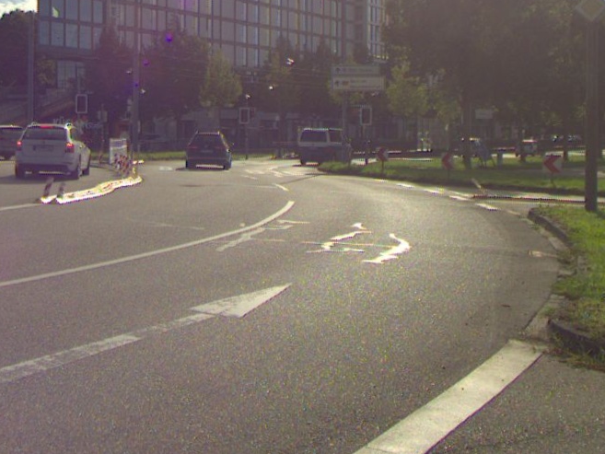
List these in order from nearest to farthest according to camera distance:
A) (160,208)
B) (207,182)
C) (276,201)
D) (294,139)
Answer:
(160,208)
(276,201)
(207,182)
(294,139)

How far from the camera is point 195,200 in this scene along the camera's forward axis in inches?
657

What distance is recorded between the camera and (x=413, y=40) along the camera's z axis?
5107cm

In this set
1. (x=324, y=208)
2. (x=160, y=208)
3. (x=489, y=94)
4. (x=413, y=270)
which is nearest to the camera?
(x=413, y=270)

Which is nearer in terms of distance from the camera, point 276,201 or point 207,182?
point 276,201

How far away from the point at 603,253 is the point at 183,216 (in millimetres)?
5811

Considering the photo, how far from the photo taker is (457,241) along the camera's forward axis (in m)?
12.8

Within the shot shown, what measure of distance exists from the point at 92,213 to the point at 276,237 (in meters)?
3.17

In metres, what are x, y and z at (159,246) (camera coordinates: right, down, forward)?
(-1.64, 0.23, 10.40)

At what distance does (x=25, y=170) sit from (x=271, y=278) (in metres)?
16.2

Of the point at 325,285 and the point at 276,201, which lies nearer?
the point at 325,285

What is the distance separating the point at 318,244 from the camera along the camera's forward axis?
452 inches

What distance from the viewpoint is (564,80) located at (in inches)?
2470

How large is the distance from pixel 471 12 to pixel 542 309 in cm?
4581

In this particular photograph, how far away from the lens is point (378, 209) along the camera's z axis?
16710 mm

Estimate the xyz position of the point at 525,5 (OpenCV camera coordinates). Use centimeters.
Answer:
(1160, -1144, 5131)

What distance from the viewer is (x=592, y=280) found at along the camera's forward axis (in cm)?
854

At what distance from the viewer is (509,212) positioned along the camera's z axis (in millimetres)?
17345

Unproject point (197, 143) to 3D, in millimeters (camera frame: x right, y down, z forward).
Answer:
(-4194, -3194, 36234)

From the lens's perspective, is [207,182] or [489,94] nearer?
[207,182]

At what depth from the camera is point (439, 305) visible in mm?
8174

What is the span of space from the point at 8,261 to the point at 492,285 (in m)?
4.69

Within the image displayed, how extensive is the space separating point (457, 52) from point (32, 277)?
48236mm
